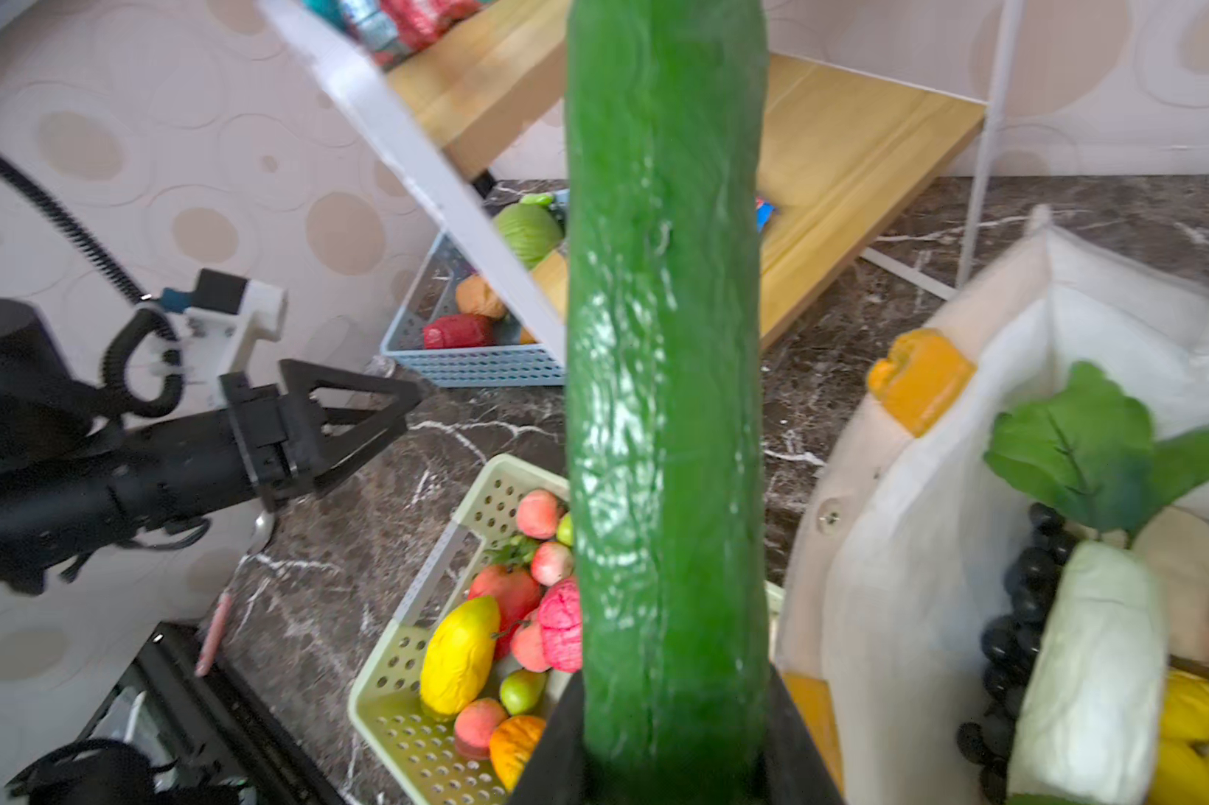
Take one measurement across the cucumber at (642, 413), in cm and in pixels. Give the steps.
Physical size ≈ 2.6 cm
Opposite edges: (568, 413), (760, 413)
Size in pixels = 760 − 568 = 192 px
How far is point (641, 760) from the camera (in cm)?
6.5
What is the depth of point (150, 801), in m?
0.373
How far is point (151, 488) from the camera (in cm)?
26.7
